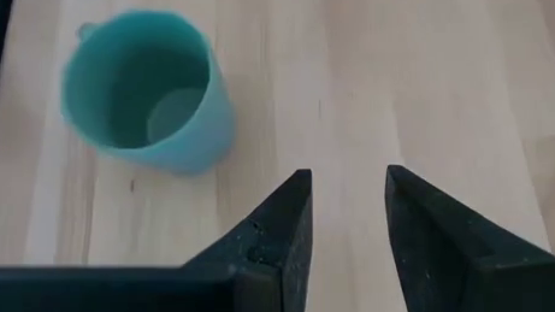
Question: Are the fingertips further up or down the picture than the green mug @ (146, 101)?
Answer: down

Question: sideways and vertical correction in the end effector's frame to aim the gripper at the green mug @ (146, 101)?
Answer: left: 134 millimetres, then down: 30 millimetres

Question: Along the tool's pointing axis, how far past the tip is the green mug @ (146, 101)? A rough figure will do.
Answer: 185 millimetres

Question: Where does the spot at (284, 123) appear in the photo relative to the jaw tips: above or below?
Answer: above

